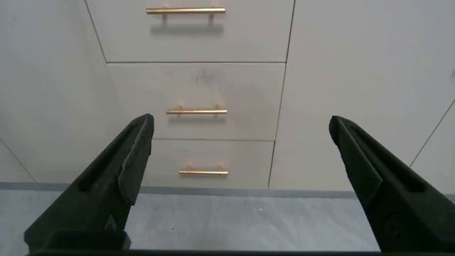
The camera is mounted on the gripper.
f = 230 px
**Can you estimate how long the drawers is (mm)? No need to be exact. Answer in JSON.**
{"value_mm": 403}

